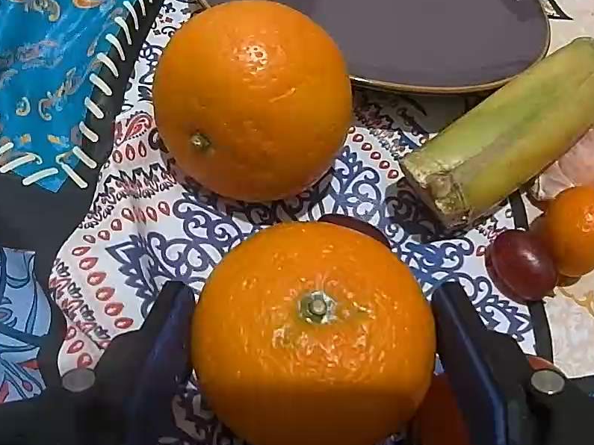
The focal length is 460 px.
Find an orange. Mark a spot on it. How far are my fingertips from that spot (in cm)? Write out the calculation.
Where the fingertips would meet: pixel (314, 292), depth ≈ 13.1 cm
Orange: pixel (253, 87), depth ≈ 12.3 cm
Ahead = object depth - fingertip depth = 12.3 - 13.1 = -0.8 cm
Right of the fingertips ≈ -1.7 cm
Down from the fingertips ≈ -5.8 cm
Straight-line distance = √(ahead² + right² + down²) = √((-0.8)² + (-1.7)² + (-5.8)²) = 6.1 cm
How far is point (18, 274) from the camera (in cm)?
11.9
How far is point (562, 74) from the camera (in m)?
0.16
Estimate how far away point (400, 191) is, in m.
0.17
